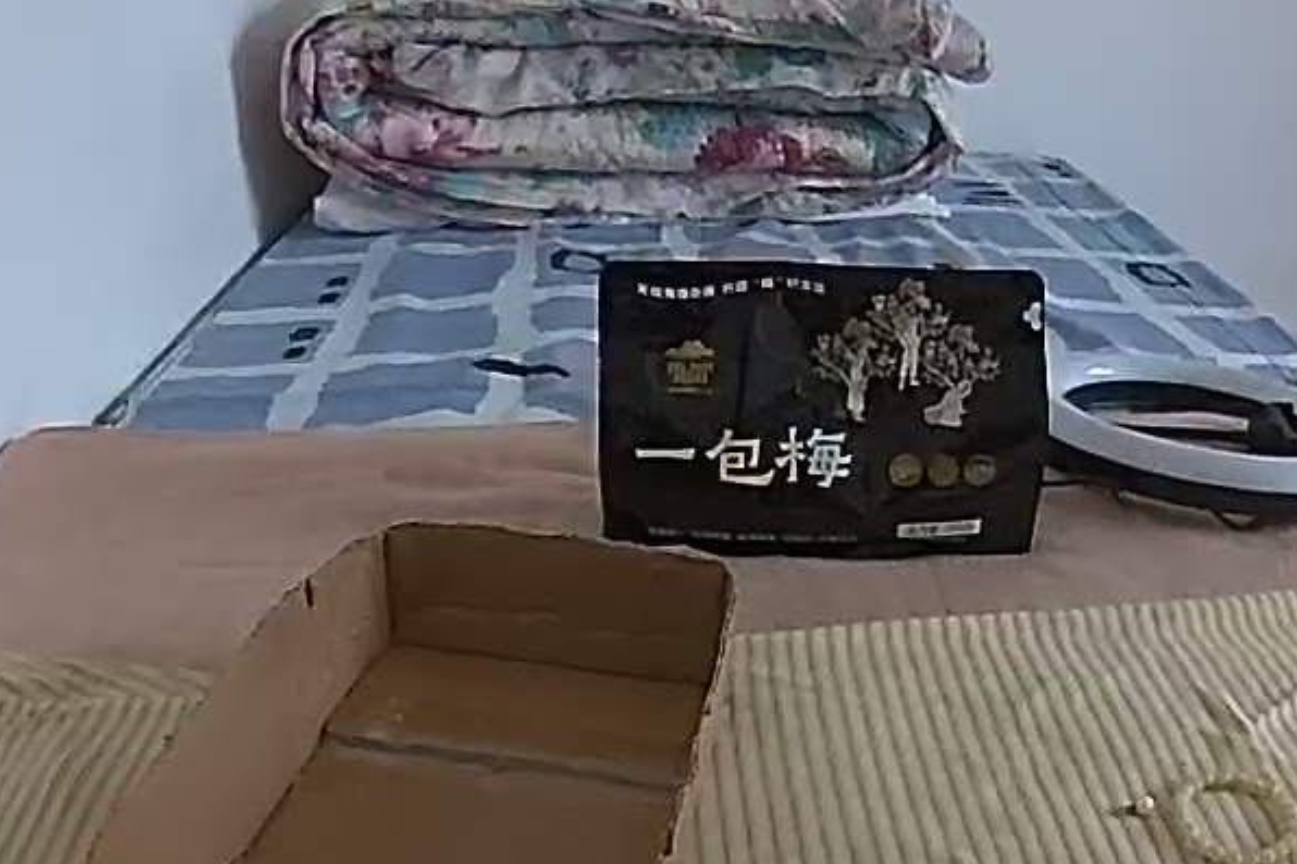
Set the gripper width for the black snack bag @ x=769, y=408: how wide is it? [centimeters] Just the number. 14.9
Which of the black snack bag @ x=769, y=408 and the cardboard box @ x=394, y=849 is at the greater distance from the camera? black snack bag
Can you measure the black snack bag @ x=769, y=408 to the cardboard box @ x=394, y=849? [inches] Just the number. 12.4
